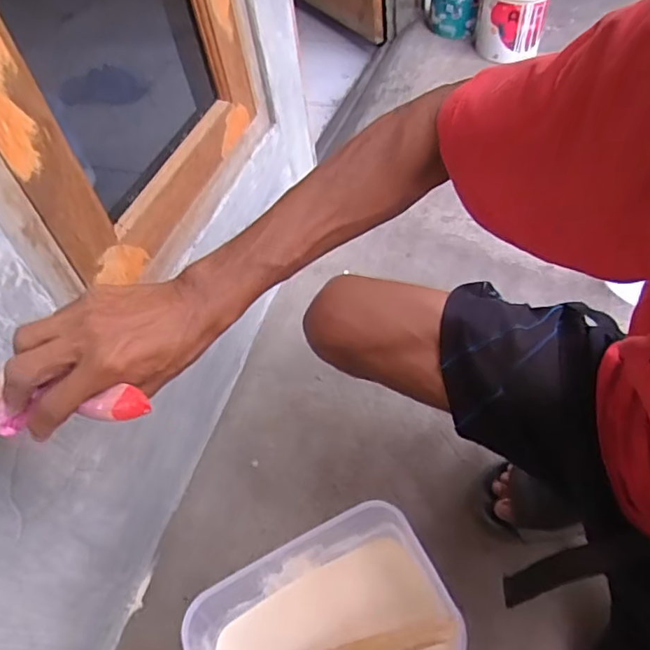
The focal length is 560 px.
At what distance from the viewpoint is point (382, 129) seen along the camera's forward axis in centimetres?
40.1

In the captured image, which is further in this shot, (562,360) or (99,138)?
(99,138)

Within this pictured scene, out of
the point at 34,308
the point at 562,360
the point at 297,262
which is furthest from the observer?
the point at 562,360

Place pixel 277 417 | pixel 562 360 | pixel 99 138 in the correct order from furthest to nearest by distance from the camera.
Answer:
pixel 99 138, pixel 277 417, pixel 562 360

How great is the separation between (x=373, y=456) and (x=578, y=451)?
31.6cm

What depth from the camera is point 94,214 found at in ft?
1.781

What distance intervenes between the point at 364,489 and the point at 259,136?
0.541 m

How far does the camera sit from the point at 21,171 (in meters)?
0.450

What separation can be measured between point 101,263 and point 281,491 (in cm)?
41.6

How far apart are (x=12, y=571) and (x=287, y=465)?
37.6 centimetres

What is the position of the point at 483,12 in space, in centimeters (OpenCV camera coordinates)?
(40.2, -79.6, 133.5)

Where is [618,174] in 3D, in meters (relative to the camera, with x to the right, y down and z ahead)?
(0.147, -0.075, 0.267)

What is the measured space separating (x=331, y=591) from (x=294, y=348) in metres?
0.450

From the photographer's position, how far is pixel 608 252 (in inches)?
12.37

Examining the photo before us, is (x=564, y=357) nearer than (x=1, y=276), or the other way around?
(x=1, y=276)

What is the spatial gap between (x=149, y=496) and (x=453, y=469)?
0.406 meters

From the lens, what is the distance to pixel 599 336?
587 millimetres

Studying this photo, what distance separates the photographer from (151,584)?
0.742 m

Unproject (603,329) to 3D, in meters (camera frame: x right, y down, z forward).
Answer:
(0.297, 0.004, 0.585)

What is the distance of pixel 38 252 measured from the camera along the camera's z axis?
0.482 meters

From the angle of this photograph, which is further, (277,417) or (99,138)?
(99,138)

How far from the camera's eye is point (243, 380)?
886 mm

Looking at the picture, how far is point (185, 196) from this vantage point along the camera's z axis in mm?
682
